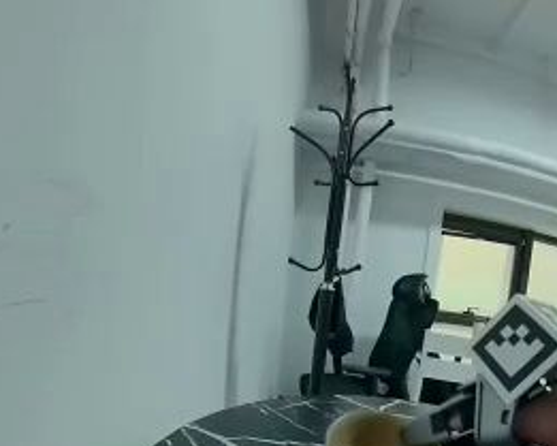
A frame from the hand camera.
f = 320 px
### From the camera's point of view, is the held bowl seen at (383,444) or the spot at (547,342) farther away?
the held bowl seen at (383,444)

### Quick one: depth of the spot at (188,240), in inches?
32 in

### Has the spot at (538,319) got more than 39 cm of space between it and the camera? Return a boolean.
false

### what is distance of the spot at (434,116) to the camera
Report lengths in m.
2.40 m

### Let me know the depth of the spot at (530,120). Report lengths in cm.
230 cm

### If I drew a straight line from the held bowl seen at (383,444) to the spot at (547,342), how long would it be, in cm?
20 cm

